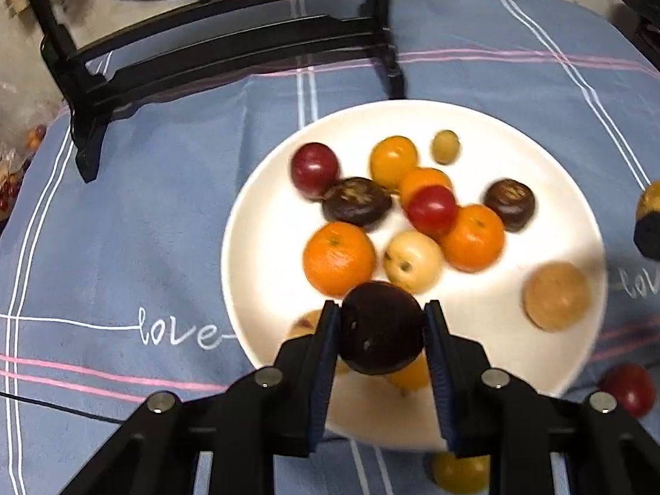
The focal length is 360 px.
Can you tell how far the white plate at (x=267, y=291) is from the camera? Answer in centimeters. I'd say 21.7 cm.
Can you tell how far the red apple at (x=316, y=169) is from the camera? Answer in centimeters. I'd say 24.2 cm.
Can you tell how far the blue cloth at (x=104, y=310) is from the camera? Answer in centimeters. I'd say 21.0 cm.
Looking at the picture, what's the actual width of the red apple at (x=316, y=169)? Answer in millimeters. Best guess: 35 mm.
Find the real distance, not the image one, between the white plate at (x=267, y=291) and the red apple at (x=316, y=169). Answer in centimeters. Looks like 8.8 cm.
